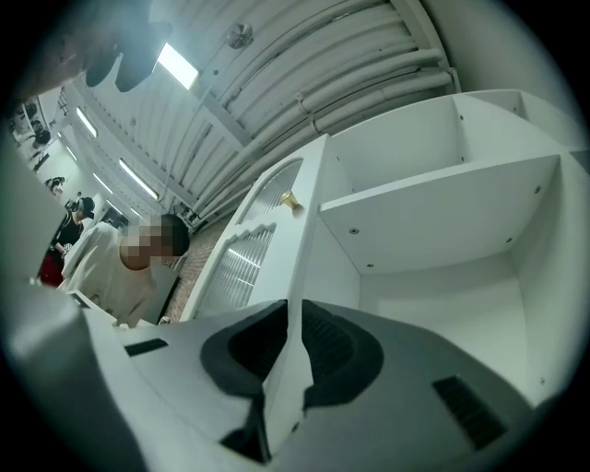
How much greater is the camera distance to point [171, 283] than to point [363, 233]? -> Point [171, 283] is farther by 1322 mm.
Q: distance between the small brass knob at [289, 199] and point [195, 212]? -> Straight line: 2506 mm.
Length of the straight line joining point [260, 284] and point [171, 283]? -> I'd say 2278 mm.
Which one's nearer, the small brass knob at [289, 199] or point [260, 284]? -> Point [260, 284] is in front.
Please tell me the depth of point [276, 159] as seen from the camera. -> That's 1082 mm.
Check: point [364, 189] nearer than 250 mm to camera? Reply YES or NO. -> NO.
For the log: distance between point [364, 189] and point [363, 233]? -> It's about 339 mm.
